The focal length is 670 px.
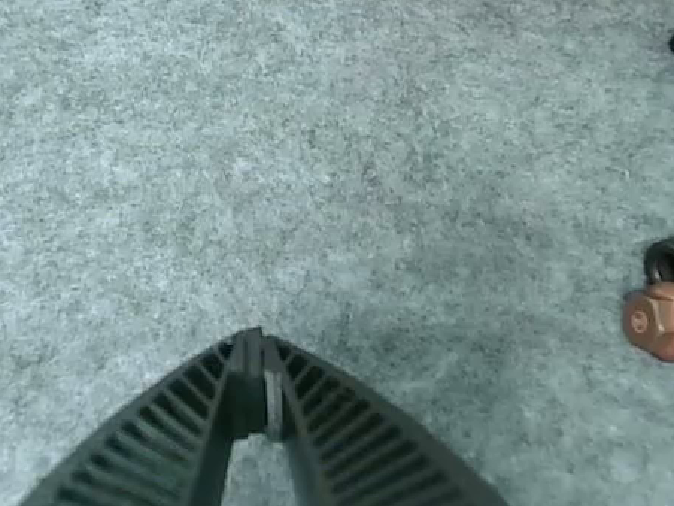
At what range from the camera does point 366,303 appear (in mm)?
181

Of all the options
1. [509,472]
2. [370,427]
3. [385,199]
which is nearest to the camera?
[370,427]

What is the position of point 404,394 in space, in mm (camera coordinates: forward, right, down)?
(172, 17, 36)

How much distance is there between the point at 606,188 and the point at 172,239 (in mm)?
128

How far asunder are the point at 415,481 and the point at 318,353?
3.34 inches

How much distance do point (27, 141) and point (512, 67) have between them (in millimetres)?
152

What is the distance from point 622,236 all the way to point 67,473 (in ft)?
0.537

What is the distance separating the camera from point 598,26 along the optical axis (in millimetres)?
232

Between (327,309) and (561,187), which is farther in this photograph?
(561,187)

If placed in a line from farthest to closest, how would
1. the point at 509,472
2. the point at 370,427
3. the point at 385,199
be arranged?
1. the point at 385,199
2. the point at 509,472
3. the point at 370,427

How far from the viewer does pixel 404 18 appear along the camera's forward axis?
225 millimetres

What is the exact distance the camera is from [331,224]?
0.189 meters

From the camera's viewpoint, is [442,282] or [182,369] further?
[442,282]

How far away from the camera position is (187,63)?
0.208 meters

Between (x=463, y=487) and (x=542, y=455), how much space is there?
9.0 centimetres

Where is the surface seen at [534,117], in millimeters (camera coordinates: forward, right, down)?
(213, 62, -42)

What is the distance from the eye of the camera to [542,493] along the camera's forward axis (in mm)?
166

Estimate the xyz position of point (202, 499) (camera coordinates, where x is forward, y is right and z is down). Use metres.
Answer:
(0.095, -0.019, 0.035)

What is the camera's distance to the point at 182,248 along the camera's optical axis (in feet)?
0.597

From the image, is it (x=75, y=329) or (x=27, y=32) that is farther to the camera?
(x=27, y=32)

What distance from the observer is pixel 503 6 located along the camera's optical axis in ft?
0.758

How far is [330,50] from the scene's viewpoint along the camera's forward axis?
216mm
